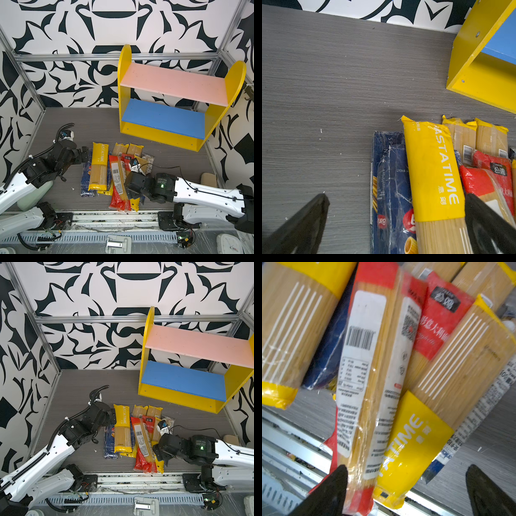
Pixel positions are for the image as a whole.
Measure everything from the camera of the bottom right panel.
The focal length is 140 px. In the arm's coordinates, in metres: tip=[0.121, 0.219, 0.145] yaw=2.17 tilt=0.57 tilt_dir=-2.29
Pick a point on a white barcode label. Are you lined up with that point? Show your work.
White barcode label: at (363, 372)
Going straight down, the gripper lands at: (417, 440)
Gap right in the image: about -0.056 m
Gap up in the image: about 0.074 m
Image right, in the arm's axes = (cos(yaw), sin(yaw)) = (cos(2.17), sin(2.17)) = (-0.564, 0.826)
Image up, in the arm's axes = (-sin(yaw), cos(yaw)) = (-0.826, -0.564)
Move = gap right * image right + gap up * image up = -0.056 * (-0.564, 0.826) + 0.074 * (-0.826, -0.564) = (-0.030, -0.088) m
Target = tip + move = (0.121, 0.219) + (-0.030, -0.088) = (0.091, 0.131) m
Length of the move = sqrt((-0.030)^2 + (-0.088)^2) = 0.093 m
Lined up (within 0.02 m)? 0.093 >= 0.02, so no
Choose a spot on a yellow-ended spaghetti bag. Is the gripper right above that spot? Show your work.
Yellow-ended spaghetti bag: at (455, 372)
Going straight down, the gripper lands at: (417, 440)
Gap right in the image: about 0.048 m
Gap up in the image: about 0.077 m
Image right, in the arm's axes = (cos(yaw), sin(yaw)) = (cos(2.17), sin(2.17)) = (-0.564, 0.826)
Image up, in the arm's axes = (-sin(yaw), cos(yaw)) = (-0.826, -0.564)
Move = gap right * image right + gap up * image up = 0.048 * (-0.564, 0.826) + 0.077 * (-0.826, -0.564) = (-0.091, -0.004) m
Target = tip + move = (0.121, 0.219) + (-0.091, -0.004) = (0.030, 0.215) m
Length of the move = sqrt((-0.091)^2 + (-0.004)^2) = 0.091 m
Lined up (within 0.02 m)? 0.091 >= 0.02, so no
